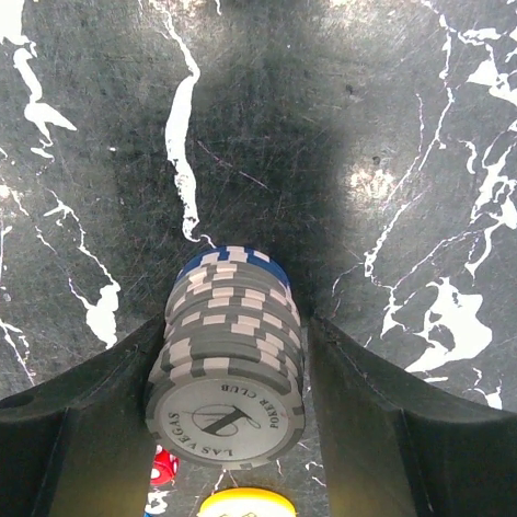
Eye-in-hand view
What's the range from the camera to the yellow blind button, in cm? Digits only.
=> 21.1
